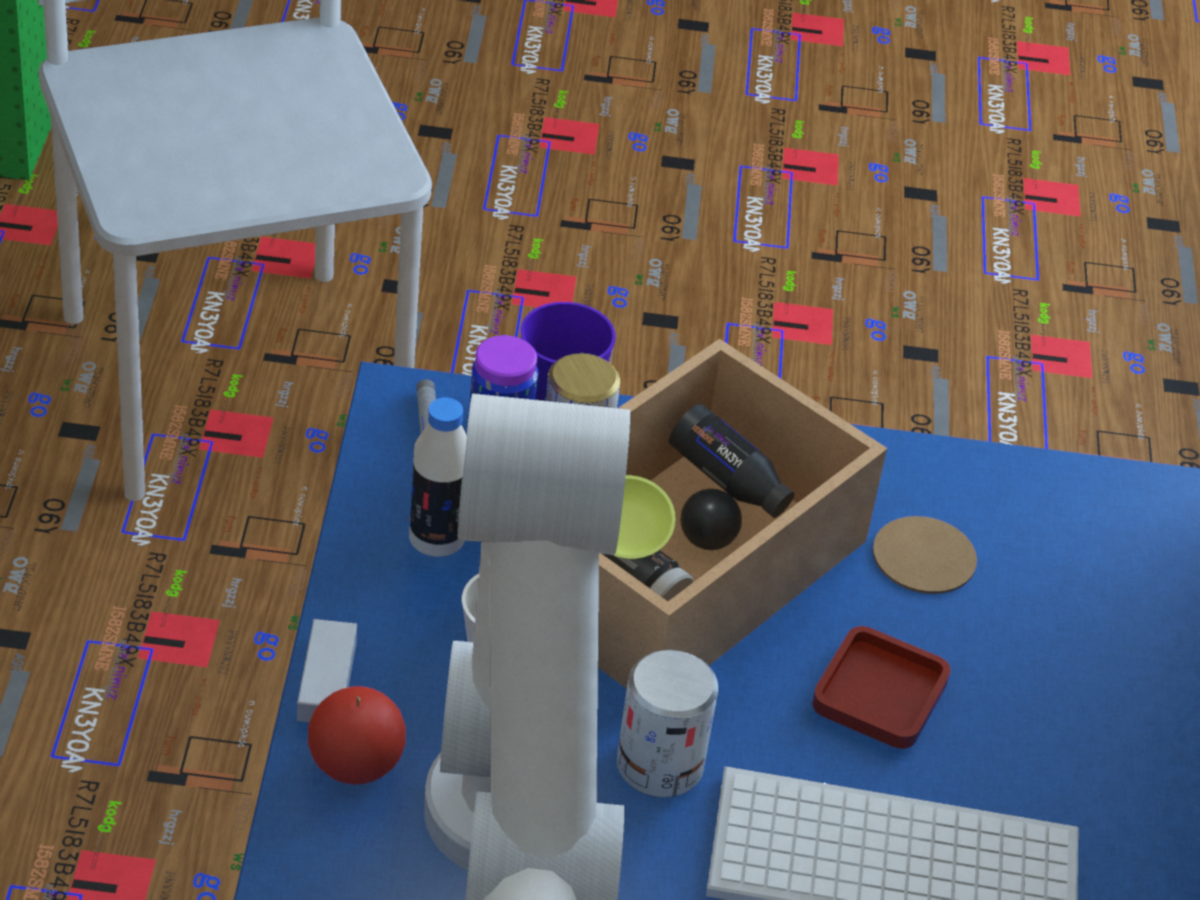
What's the distance to the spot at pixel x=1026, y=105 from the camera position?
A) 4.46 meters
B) 9.54 meters
C) 2.08 meters
D) 0.97 meters
A) 4.46 meters

So how far is the bottle located at x=730, y=460 from the ball located at x=711, y=519?
A) 0.03 meters
B) 0.06 meters
B) 0.06 meters

Depth estimate for the spot at pixel x=612, y=885, please.
A) 1.99 meters
B) 1.38 meters
C) 0.95 meters
A) 1.99 meters

